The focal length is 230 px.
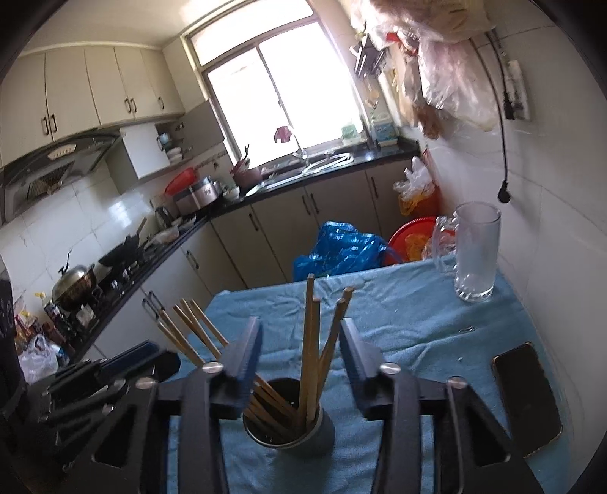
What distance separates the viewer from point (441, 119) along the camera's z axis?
0.602 m

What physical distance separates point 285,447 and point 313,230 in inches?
52.93

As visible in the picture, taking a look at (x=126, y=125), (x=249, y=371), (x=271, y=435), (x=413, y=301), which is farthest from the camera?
(x=126, y=125)

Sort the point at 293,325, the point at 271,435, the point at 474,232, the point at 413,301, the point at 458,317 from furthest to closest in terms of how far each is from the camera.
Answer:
the point at 293,325 → the point at 413,301 → the point at 458,317 → the point at 474,232 → the point at 271,435

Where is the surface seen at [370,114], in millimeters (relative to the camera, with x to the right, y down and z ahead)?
(498, -1028, 1330)

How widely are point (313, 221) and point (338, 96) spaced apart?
41.81 inches

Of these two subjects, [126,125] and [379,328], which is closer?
[379,328]

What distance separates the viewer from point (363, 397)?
7.2cm

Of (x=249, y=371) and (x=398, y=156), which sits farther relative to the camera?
(x=398, y=156)

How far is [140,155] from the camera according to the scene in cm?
123.5

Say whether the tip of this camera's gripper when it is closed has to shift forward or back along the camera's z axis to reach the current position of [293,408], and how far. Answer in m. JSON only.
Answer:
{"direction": "forward", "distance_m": 0.094}

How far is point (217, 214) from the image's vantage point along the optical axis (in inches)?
59.95

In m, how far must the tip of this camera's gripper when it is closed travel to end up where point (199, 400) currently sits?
0.076

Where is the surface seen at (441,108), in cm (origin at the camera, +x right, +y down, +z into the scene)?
(32.3, -34.9, 36.7)

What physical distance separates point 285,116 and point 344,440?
199.6cm

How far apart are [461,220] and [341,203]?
1079mm

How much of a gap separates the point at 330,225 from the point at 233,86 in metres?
1.660

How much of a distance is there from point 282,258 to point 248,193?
1.675 ft

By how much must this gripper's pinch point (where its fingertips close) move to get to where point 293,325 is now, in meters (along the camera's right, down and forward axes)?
(-0.013, 0.085, 0.309)

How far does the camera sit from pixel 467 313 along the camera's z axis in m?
0.301

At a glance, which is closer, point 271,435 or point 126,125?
point 271,435

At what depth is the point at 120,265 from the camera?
1053 millimetres

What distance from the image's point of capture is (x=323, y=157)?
1.618 meters

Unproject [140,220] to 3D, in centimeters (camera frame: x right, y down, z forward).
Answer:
(-125.0, -33.1, 151.3)

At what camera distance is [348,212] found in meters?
1.343

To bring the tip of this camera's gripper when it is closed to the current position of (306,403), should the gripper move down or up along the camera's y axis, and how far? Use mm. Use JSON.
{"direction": "down", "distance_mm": 93}

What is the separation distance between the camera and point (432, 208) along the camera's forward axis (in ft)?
3.231
